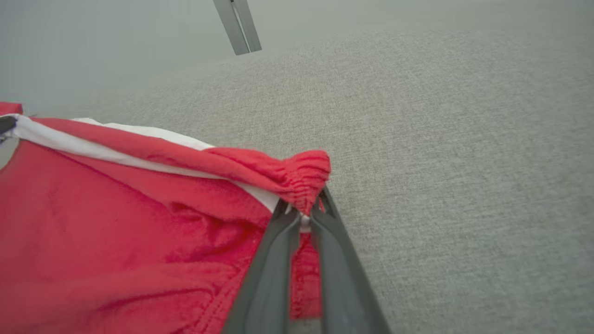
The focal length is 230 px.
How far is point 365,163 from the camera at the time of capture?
5.88 inches

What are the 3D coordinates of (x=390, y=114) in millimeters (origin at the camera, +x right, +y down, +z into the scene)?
(72, -39, 173)

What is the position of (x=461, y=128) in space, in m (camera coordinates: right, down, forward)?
(0.112, -0.025, 0.153)

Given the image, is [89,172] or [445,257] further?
[89,172]

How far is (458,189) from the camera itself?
127mm

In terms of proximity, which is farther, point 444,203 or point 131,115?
point 131,115

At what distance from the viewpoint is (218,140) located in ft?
0.63

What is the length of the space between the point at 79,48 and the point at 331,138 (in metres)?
0.81

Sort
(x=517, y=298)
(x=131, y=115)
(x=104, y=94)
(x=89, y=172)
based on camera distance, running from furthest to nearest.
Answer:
(x=104, y=94) > (x=131, y=115) > (x=89, y=172) > (x=517, y=298)

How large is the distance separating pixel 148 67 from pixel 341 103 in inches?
26.94

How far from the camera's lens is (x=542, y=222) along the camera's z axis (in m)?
0.11

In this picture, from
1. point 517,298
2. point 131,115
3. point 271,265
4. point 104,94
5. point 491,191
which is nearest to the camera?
point 271,265

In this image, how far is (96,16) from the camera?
0.54 m

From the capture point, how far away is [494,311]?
3.65 inches

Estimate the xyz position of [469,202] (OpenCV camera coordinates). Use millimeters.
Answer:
(93, 20, 121)

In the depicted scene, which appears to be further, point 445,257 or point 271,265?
point 445,257

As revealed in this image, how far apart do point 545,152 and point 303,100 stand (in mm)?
168

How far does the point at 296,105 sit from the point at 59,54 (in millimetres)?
820

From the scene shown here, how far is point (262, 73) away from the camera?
26.2 centimetres

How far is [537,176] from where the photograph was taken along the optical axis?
12.2cm

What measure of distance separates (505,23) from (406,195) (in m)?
0.27

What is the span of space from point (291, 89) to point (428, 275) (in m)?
0.18

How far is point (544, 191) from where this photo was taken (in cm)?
11.6
